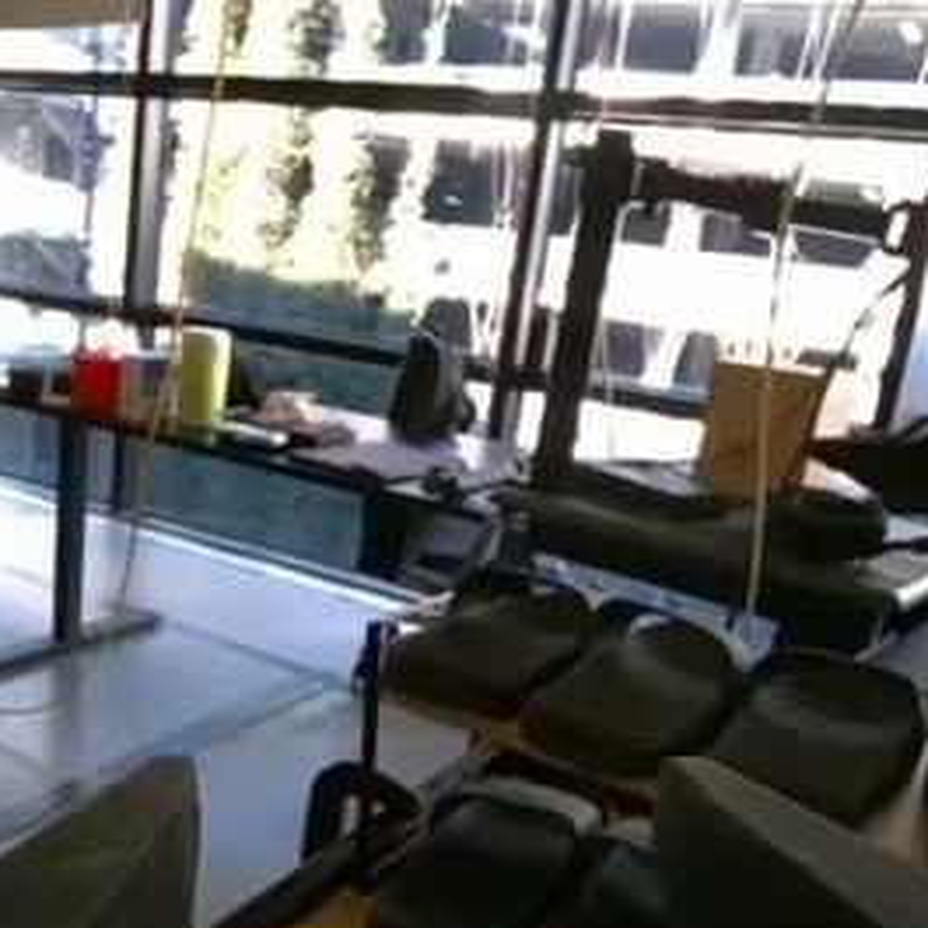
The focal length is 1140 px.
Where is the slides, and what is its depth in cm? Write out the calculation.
Location: (740, 730)
Opposite edges: (747, 688), (914, 769)
Span in pixels = sqrt((914 - 747)**2 + (769 - 688)**2) = 186 px
Physical span ~ 9.3 cm
Depth = focal length * physical span / span in pixels = 1140 * 9.3 / 186 = 57.0 cm
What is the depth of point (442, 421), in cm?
305.6
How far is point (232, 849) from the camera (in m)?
2.401
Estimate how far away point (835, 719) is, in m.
0.614
